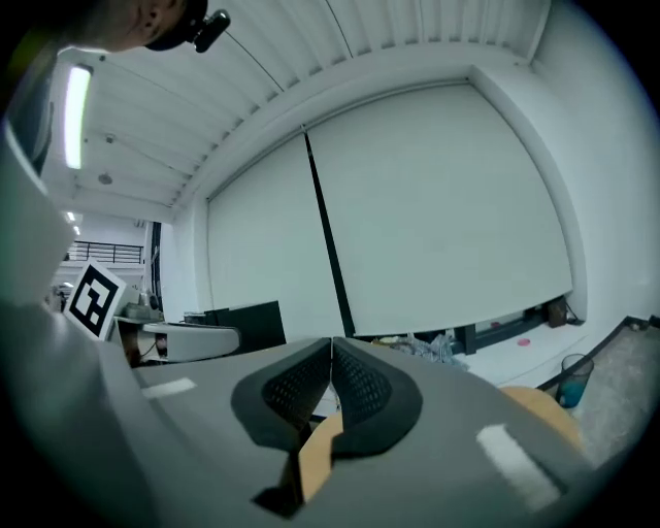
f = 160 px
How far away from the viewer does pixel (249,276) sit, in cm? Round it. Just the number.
144
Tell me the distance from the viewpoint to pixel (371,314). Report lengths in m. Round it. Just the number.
1.05
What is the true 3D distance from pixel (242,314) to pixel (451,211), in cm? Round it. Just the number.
129
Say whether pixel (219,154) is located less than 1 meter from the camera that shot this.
No.
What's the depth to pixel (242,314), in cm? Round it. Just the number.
61
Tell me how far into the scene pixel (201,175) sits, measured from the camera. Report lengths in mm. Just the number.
1549
